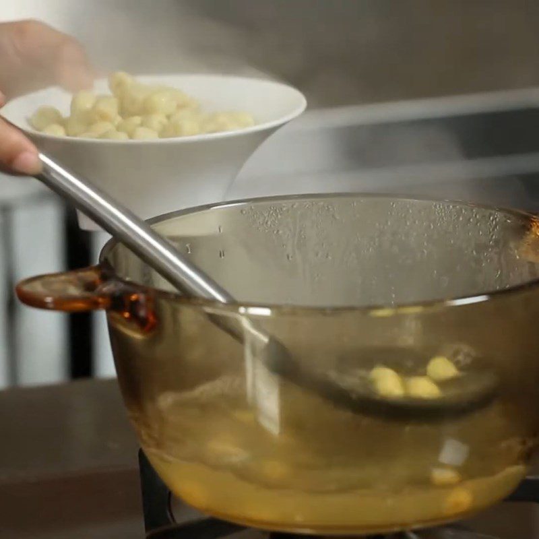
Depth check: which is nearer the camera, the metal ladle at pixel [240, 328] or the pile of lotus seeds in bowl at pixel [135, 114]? the metal ladle
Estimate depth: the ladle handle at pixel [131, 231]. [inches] around 25.5 inches
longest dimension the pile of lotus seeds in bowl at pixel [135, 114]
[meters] around 0.143 meters
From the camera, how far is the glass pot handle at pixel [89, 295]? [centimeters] around 60.7 centimeters
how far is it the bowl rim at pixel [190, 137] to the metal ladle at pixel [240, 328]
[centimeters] around 26.0 centimeters
